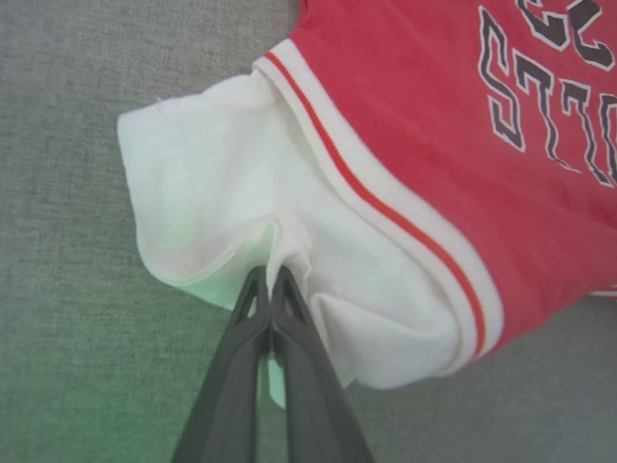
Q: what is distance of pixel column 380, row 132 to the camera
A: 111 mm
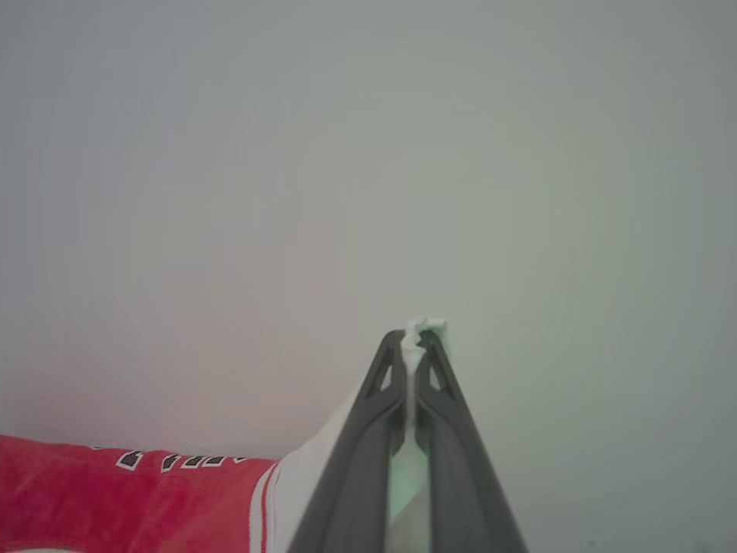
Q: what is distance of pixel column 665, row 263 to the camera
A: 148 mm
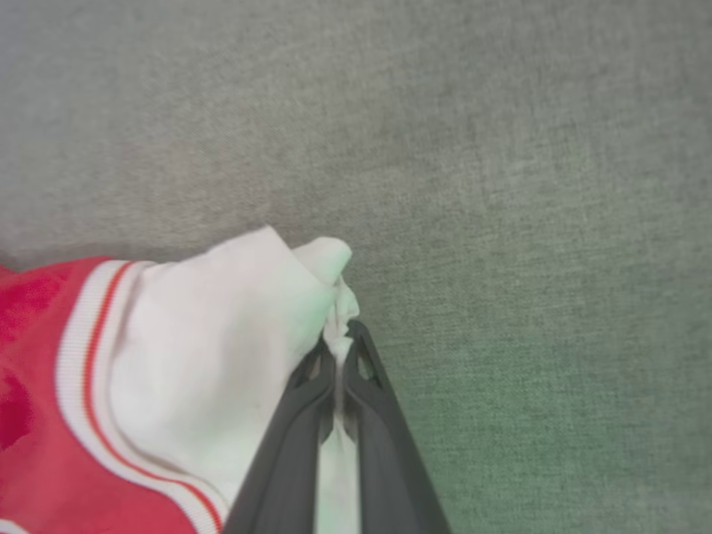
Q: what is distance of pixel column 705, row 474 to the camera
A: 99 mm
